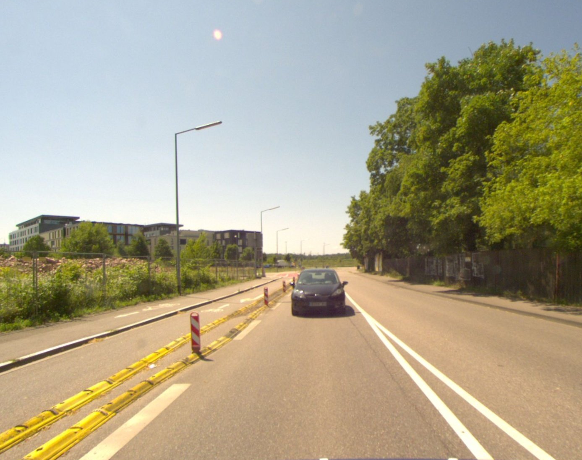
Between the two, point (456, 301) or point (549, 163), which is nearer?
point (549, 163)

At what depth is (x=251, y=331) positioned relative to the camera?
976 centimetres

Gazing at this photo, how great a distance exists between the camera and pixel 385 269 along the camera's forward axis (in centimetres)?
4679

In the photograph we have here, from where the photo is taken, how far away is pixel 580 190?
8587 mm

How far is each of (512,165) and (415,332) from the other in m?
11.2

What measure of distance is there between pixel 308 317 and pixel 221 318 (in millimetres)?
2935

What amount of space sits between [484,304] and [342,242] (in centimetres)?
4735

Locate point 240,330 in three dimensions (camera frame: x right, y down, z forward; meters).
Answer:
(-1.20, 2.54, 9.51)

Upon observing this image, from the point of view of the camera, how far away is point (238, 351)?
294 inches

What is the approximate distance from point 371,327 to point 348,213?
166ft

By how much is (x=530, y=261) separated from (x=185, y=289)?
57.5 ft

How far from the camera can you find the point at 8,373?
6369 mm

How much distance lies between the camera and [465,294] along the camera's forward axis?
17.6m

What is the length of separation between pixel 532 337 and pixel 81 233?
221ft

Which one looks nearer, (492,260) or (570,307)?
(570,307)

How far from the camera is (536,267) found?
46.9 ft

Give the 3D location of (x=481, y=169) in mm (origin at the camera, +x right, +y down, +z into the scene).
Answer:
(9380, -2920, 18134)

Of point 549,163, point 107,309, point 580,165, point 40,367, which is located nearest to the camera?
point 40,367

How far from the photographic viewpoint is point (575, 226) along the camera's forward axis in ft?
34.3

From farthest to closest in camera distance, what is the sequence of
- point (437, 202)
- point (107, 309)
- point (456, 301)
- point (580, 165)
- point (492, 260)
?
point (437, 202) > point (492, 260) > point (456, 301) > point (107, 309) > point (580, 165)

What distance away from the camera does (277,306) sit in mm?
15381

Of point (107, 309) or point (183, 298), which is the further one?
point (183, 298)

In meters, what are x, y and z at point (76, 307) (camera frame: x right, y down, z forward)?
(-6.84, 2.57, 12.87)
